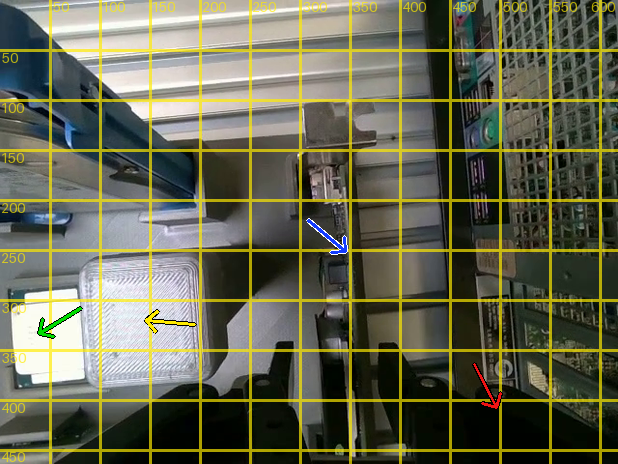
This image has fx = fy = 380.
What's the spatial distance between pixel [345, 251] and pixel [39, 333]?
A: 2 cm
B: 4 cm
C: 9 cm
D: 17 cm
D
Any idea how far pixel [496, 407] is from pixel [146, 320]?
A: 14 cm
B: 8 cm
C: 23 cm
B
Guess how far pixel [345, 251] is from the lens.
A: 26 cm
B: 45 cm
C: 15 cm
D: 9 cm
C
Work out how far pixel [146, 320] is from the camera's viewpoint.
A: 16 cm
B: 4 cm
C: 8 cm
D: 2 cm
C
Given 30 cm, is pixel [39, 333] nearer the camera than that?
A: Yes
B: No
A
